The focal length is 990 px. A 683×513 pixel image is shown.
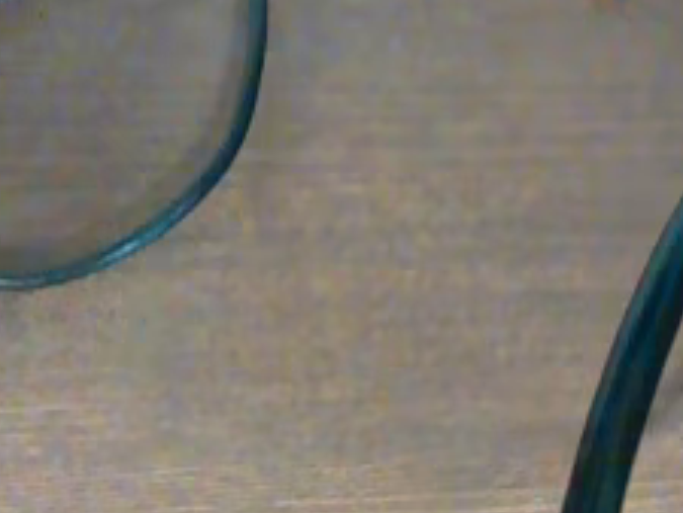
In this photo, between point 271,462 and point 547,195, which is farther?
point 547,195

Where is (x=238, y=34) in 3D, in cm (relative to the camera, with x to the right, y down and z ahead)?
(-3.0, -7.1, 34.0)

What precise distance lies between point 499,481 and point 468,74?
0.134m

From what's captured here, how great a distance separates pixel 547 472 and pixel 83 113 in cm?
18.1

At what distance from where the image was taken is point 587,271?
30.6 centimetres

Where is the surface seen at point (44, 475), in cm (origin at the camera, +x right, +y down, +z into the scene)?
(-8.0, 6.2, 29.8)

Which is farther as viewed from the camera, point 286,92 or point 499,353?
point 286,92

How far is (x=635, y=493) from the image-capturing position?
28.2cm

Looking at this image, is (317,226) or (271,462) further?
(317,226)

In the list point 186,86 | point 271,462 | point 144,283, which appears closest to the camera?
point 271,462

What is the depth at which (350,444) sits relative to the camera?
294 mm

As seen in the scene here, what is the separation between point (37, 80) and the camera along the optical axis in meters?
0.338

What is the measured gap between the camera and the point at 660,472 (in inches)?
11.18

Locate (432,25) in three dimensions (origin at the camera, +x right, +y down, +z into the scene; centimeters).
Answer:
(3.2, -7.7, 33.7)

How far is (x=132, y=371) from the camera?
12.03 inches

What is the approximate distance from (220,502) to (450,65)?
0.513 ft

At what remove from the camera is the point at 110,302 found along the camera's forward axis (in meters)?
0.313

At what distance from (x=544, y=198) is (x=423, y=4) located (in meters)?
0.079

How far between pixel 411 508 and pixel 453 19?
6.38 inches

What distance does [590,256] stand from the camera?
30.8 centimetres

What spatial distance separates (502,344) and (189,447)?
9.6 centimetres

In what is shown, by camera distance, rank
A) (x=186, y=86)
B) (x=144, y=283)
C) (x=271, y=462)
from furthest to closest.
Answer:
(x=186, y=86), (x=144, y=283), (x=271, y=462)

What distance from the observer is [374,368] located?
0.301 metres
